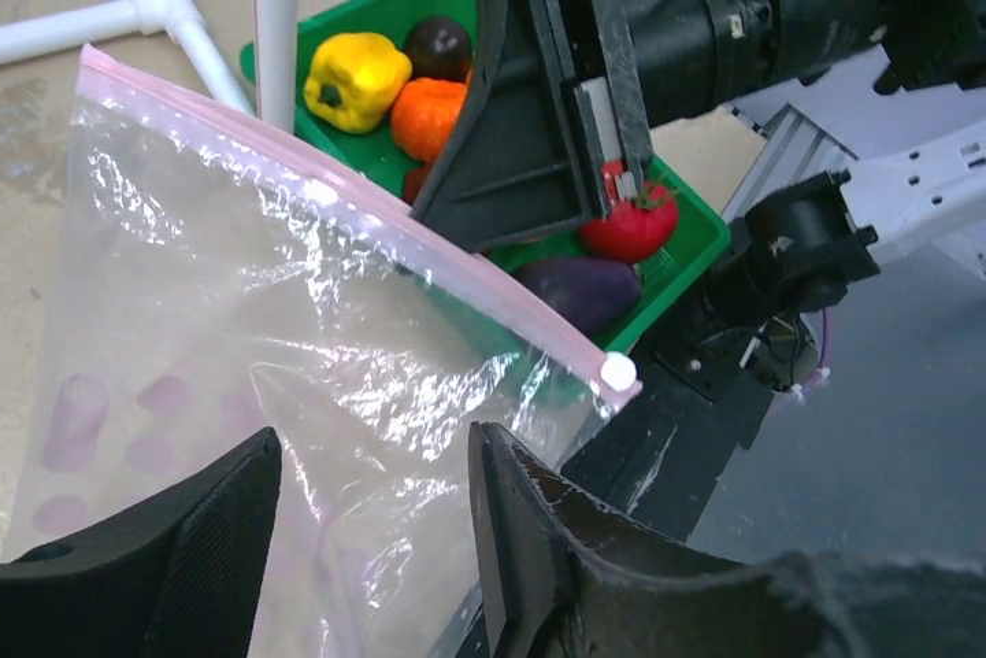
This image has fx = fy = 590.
The pale pink zipper at (463, 273): left or right of the hand?
=> Right.
How far forward must the end effector still travel before its fingertips come level with the green tray at (370, 154)?
=> Around 15 in.
Along the approach direction, how far is the pale pink zipper at (463, 273) past the fingertips?
=> Around 3 in.
How should I move, left or right, to get my gripper in line with the green tray at (370, 154)?
=> Left.
